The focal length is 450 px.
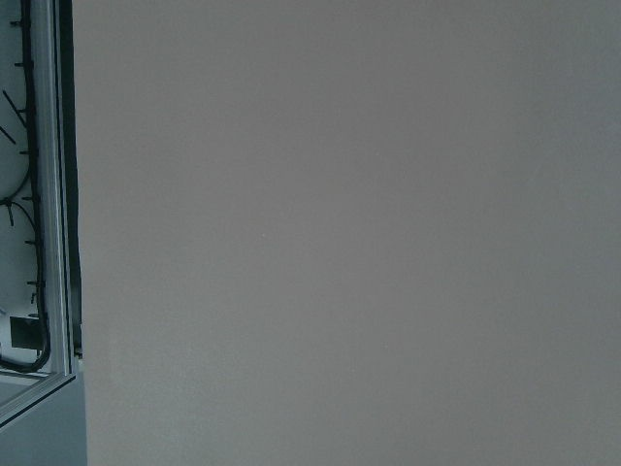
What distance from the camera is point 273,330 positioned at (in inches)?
13.99

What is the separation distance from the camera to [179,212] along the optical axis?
355 millimetres

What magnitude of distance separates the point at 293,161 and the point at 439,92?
0.114 meters

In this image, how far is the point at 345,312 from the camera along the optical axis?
0.344 meters

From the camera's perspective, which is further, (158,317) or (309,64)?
(158,317)

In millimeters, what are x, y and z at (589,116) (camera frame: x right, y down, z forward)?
(186, -80, 301)

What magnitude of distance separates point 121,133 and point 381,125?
7.95 inches

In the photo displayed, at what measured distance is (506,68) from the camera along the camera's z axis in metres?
0.306

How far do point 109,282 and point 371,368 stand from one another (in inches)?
8.80

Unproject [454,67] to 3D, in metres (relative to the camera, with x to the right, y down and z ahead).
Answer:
(0.099, -0.116, 0.311)

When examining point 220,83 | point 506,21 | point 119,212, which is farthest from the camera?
point 119,212

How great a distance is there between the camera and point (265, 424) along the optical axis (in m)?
0.367

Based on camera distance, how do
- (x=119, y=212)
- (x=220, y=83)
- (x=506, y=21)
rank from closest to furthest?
(x=506, y=21) < (x=220, y=83) < (x=119, y=212)

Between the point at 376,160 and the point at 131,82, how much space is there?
7.81 inches

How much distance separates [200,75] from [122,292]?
0.608ft

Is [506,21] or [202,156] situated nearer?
[506,21]

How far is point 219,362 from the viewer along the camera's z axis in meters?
0.366

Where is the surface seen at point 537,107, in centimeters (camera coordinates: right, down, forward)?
(15.3, -8.7, 30.6)

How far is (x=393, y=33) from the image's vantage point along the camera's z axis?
1.031ft

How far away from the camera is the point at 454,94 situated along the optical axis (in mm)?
313

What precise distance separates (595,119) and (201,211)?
28.7cm

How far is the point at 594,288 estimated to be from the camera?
0.314 m

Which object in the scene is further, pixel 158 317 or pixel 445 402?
pixel 158 317
